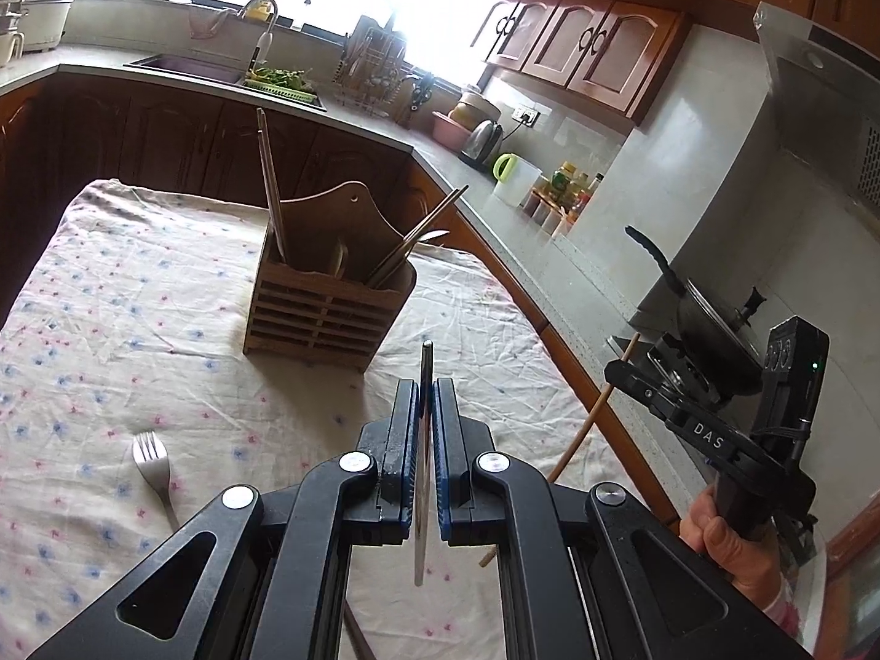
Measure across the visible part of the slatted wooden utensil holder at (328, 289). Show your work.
Actual size ~ 18.9 cm
Edge pixels: (322, 362), (350, 183)
Size in the image = sqrt((350 - 322)**2 + (362 - 183)**2) = 181 px
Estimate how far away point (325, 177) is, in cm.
134.2
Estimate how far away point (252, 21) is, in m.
1.23
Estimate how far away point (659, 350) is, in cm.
70.3
